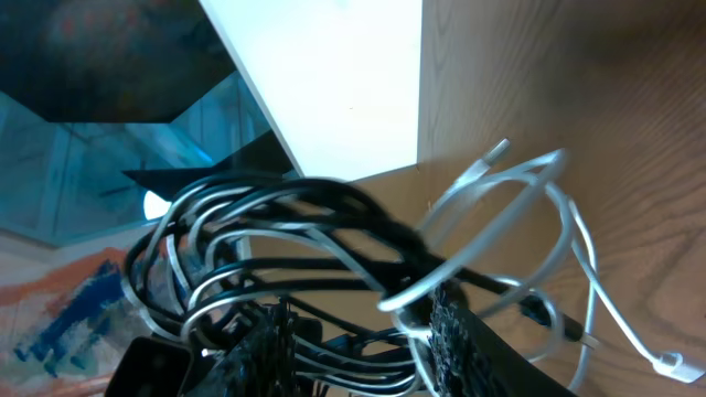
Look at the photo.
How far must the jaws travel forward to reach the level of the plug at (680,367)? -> ~11 cm
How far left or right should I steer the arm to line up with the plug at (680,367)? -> 24 cm to the right
